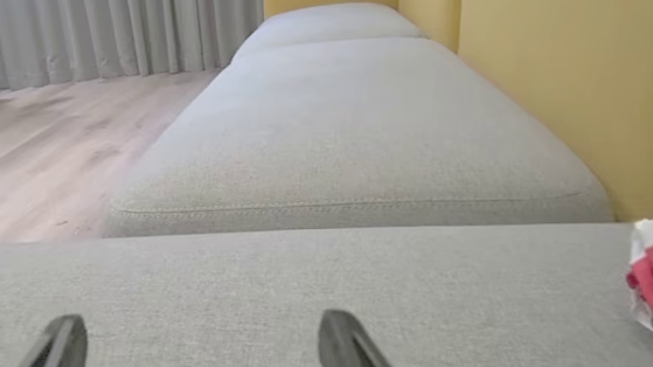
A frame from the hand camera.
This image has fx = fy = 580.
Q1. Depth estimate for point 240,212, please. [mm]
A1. 620

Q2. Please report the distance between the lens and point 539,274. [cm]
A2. 37.6

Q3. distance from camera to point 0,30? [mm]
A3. 3644

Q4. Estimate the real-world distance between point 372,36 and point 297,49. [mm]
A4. 295

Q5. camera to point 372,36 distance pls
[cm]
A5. 169.6

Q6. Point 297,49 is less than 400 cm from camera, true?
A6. yep

